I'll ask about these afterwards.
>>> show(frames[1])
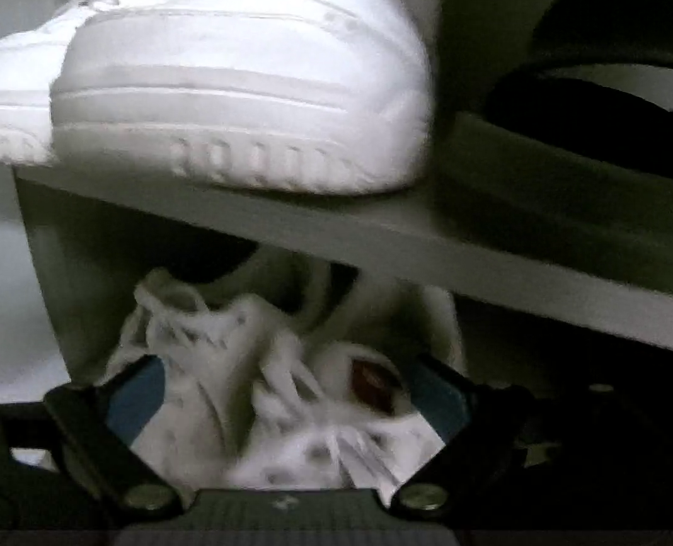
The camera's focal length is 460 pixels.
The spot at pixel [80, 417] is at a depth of 7.4 cm.
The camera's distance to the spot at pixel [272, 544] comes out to 5.0 cm.
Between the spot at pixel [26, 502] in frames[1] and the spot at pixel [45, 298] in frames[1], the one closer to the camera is the spot at pixel [26, 502] in frames[1].
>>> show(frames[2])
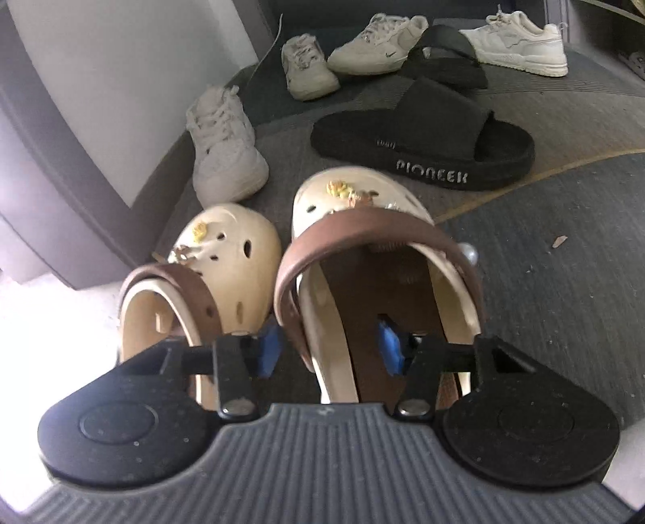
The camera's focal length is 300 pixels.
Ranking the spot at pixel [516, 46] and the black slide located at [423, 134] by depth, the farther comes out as the spot at pixel [516, 46].
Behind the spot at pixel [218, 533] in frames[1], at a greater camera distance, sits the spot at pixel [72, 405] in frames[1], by 2.7 cm.
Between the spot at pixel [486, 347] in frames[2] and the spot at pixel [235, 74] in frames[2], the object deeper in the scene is the spot at pixel [235, 74] in frames[2].
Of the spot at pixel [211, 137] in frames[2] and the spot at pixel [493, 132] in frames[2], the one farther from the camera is the spot at pixel [211, 137] in frames[2].
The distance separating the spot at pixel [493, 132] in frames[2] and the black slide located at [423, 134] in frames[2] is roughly 8.8 cm.
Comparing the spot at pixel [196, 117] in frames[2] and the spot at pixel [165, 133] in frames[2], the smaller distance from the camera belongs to the spot at pixel [196, 117] in frames[2].
